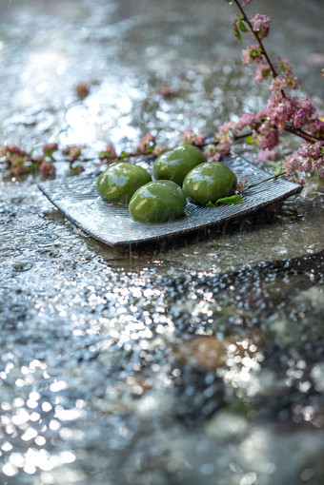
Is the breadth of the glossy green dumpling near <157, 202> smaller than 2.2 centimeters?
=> No
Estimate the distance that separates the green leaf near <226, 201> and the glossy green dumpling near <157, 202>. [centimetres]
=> About 6.4 centimeters
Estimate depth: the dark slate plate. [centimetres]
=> About 69.1 centimeters
